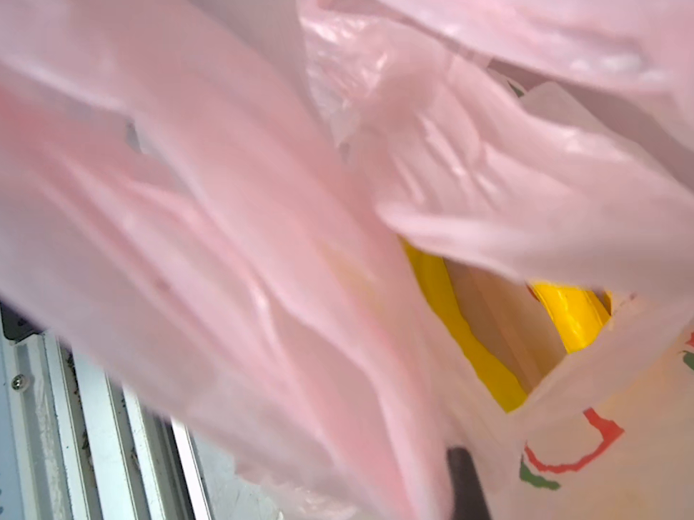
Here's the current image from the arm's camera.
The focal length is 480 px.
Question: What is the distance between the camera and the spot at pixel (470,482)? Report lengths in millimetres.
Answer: 84 mm

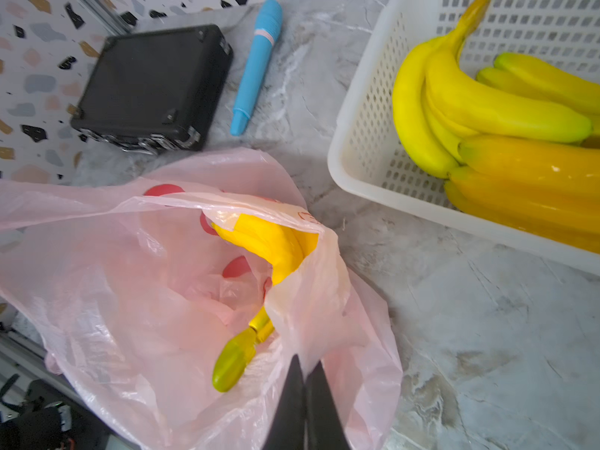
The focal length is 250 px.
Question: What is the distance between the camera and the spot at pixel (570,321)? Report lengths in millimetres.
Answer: 244 mm

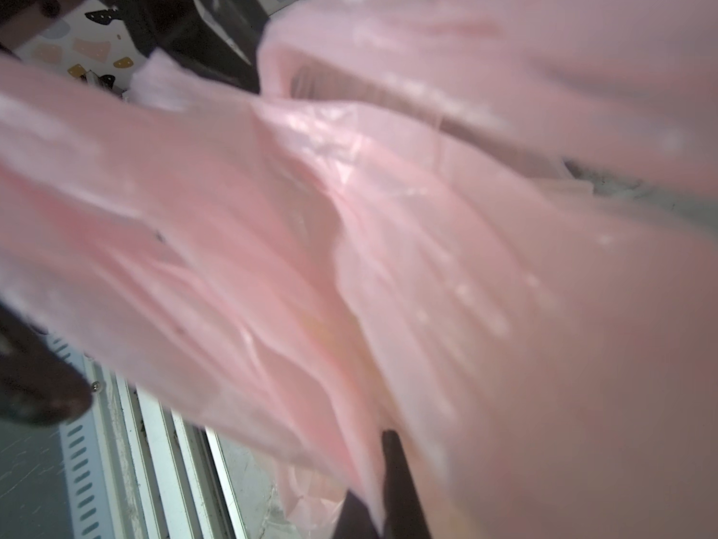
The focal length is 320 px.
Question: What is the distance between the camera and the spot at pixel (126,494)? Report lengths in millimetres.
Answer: 328 mm

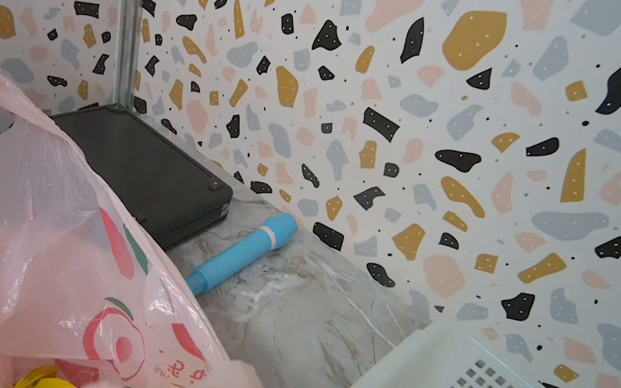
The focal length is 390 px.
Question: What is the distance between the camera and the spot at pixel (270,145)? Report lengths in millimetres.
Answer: 694 mm

